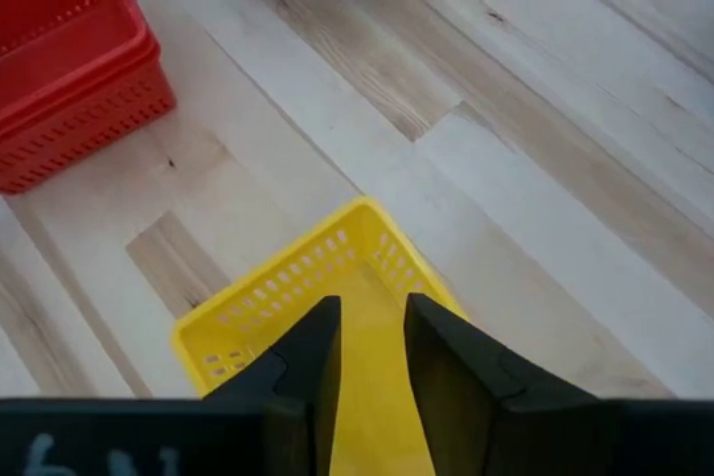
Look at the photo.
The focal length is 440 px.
Shift needed to aim at the red basket at (1, 93), excluding any forward motion?
(A) right by 24.2 cm, down by 4.6 cm (B) right by 24.2 cm, up by 4.6 cm (C) left by 24.2 cm, down by 4.6 cm (D) left by 24.2 cm, up by 4.6 cm
D
How far is the yellow basket at (353, 262) from where the picture was taken?
(A) 44.6 cm (B) 24.6 cm
B
Determine the axial distance between the fingertips and the red basket at (1, 93).
(A) 13.5 cm (B) 8.3 cm (C) 22.0 cm (D) 5.1 cm
C
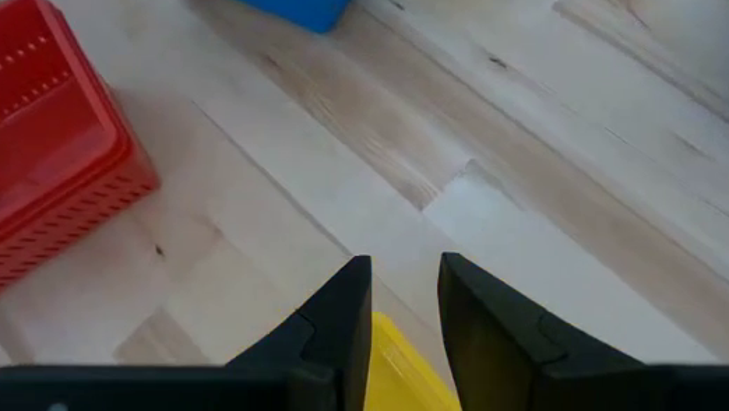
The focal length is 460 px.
Shift needed to aim at the yellow basket at (412, 410), excluding any forward motion?
(A) right by 1.5 cm, down by 12.5 cm (B) right by 1.5 cm, up by 12.5 cm
A
How far is the yellow basket at (412, 410) from where the picture was taken?
(A) 15.4 cm (B) 10.4 cm (C) 34.0 cm (D) 22.9 cm
D
Determine the axial distance between the fingertips and the red basket at (31, 165).
(A) 5.0 cm (B) 2.6 cm (C) 18.1 cm (D) 9.5 cm
C
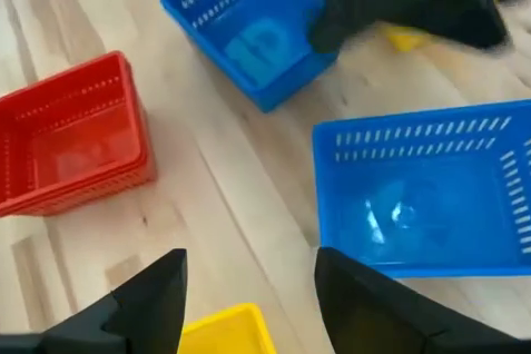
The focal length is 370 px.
How far is the red basket at (65, 144) from where the picture was taken?
(A) 75.4 cm (B) 39.2 cm (C) 20.4 cm
B
Determine the axial distance between the fingertips and the blue basket at (443, 182).
(A) 5.4 cm (B) 18.0 cm (C) 12.0 cm (D) 8.0 cm
B
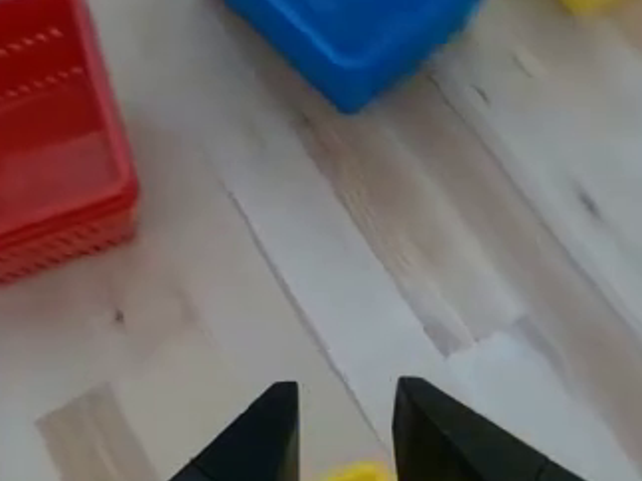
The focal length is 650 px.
How far is the blue basket at (356, 2) from where the picture was taken?
(A) 35.9 cm (B) 52.7 cm
A
